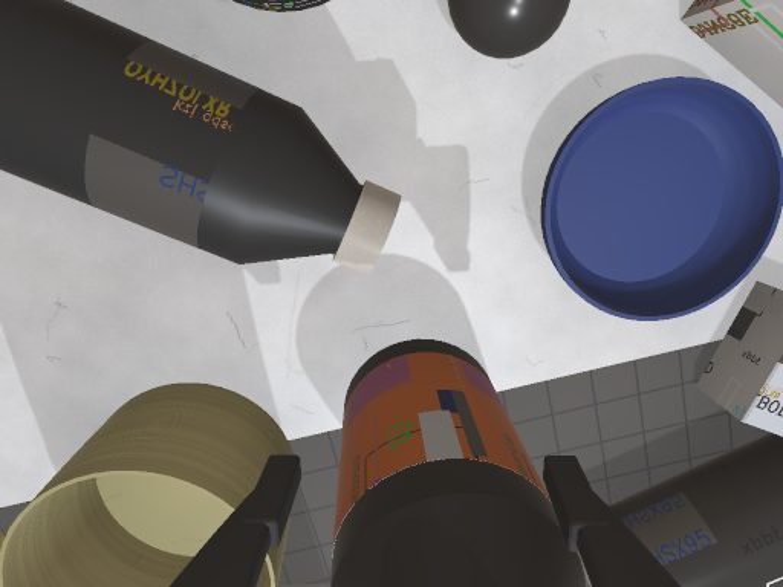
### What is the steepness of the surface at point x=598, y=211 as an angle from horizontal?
0°

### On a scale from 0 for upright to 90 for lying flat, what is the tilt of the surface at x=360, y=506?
0°

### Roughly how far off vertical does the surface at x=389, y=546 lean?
34°

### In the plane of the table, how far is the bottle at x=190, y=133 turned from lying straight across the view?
24°

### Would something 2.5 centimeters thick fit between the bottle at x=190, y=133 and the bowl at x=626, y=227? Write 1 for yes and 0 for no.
1

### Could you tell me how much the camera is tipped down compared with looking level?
74°

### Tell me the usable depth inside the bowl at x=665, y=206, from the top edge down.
1.9 centimeters

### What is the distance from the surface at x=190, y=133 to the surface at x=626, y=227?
16.3 centimeters

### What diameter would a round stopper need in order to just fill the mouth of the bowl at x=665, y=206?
8.3 centimeters

